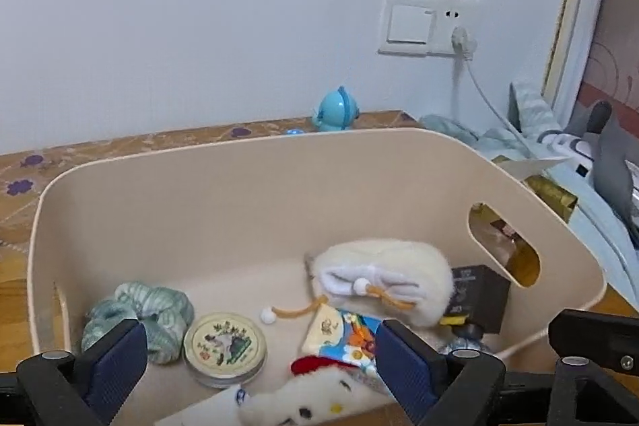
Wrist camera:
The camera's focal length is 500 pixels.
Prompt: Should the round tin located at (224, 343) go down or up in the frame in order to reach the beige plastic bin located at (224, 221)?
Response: up

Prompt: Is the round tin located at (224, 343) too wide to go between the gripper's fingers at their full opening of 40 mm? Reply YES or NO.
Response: YES

